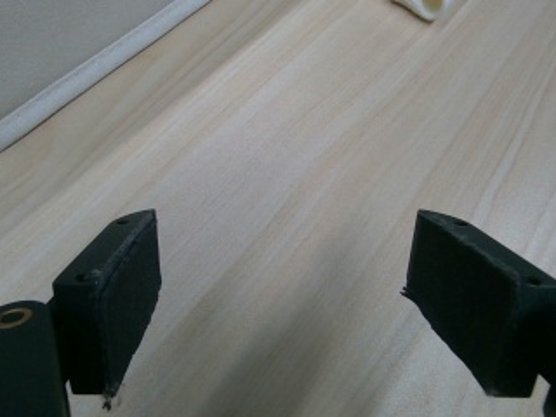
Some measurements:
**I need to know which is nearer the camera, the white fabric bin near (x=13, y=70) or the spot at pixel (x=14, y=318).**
spot at pixel (x=14, y=318)

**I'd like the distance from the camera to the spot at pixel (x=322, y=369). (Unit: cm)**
12.8

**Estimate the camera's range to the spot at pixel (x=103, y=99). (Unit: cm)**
16.4

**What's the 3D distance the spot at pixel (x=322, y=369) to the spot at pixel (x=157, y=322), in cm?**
5.8

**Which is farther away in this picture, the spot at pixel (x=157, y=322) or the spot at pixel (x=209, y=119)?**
spot at pixel (x=209, y=119)

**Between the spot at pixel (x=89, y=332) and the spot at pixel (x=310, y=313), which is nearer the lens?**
spot at pixel (x=89, y=332)

